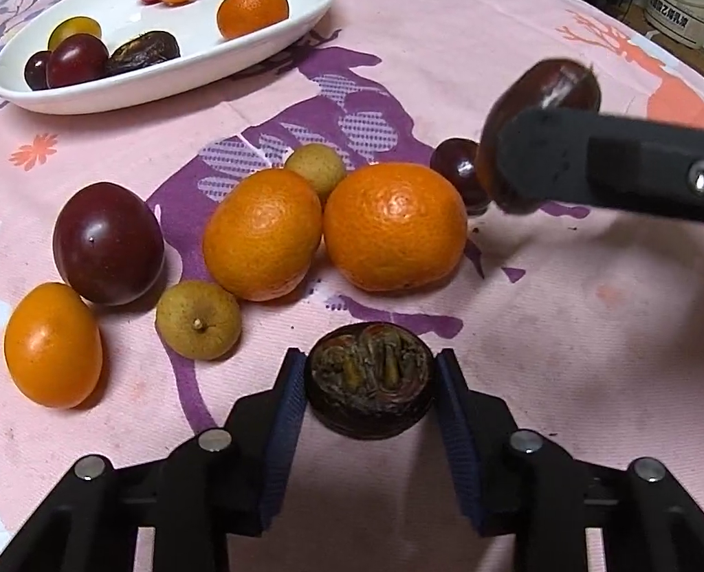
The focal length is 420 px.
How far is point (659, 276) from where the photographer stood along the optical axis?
0.149m

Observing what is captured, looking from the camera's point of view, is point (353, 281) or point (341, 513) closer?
point (341, 513)

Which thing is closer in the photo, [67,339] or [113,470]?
[113,470]

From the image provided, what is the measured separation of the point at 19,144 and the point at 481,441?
0.266 meters

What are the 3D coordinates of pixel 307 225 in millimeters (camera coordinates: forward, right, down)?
(121, -13, -17)

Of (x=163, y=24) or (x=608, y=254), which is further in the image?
(x=163, y=24)

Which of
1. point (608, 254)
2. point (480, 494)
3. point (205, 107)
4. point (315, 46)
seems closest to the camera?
point (480, 494)

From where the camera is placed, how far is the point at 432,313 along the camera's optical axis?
0.462 feet

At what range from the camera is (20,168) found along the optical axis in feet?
0.552

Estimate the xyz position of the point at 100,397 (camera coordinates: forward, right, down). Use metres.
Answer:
(0.118, -0.083, 0.038)

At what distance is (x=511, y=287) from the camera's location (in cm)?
14.7

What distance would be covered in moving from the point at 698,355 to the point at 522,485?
0.125 m

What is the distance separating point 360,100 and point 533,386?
6.23 inches

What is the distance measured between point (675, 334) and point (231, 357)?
0.553ft

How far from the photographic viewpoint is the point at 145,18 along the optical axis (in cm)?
25.7

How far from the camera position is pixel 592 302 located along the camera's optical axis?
14.3cm

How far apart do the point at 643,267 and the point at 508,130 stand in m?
0.126

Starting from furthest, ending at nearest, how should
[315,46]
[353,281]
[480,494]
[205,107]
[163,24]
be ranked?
[163,24] > [315,46] > [205,107] > [353,281] > [480,494]

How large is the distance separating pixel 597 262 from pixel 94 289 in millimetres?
186

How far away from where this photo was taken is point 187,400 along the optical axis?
0.121 metres

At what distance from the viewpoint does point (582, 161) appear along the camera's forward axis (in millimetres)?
68

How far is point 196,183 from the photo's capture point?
0.167 metres

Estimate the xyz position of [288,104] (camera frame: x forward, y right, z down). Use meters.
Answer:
(0.196, -0.032, -0.090)
